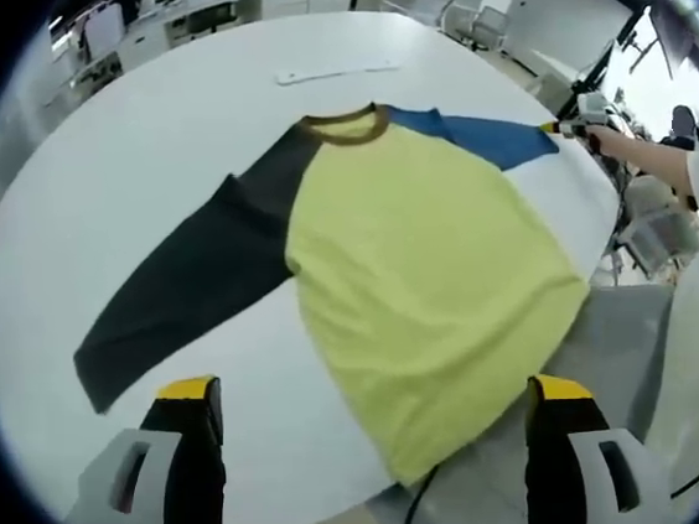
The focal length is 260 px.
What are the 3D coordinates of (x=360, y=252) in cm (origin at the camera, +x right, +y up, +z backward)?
(1.0, 1.0, -26.3)

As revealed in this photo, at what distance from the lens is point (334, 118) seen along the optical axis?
34.8 cm

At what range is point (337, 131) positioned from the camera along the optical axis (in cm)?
33.5

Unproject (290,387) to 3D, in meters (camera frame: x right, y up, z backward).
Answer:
(-0.054, -0.109, -0.208)

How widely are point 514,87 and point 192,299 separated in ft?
3.073

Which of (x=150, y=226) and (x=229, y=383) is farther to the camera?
(x=150, y=226)

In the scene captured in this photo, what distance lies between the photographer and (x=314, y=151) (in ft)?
1.029

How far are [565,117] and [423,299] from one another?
1.005 metres

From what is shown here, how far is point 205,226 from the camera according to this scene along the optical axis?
259 mm

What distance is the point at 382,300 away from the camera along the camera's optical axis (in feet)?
0.804

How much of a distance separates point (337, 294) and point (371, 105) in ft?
1.028

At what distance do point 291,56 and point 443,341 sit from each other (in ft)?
2.052

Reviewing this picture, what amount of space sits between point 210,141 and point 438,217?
1.095 feet

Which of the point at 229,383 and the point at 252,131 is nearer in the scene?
the point at 229,383

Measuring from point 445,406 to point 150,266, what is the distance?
0.341 metres

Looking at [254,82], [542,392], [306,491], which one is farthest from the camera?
[254,82]

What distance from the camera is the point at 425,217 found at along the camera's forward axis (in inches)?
11.45

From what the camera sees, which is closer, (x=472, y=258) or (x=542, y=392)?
(x=542, y=392)

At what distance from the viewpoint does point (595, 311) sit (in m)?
0.263

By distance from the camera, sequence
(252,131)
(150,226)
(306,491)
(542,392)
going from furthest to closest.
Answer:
(252,131) → (150,226) → (306,491) → (542,392)

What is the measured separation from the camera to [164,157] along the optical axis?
30.0 cm

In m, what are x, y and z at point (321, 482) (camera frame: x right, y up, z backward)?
(-0.030, -0.196, -0.173)

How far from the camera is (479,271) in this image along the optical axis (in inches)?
10.63
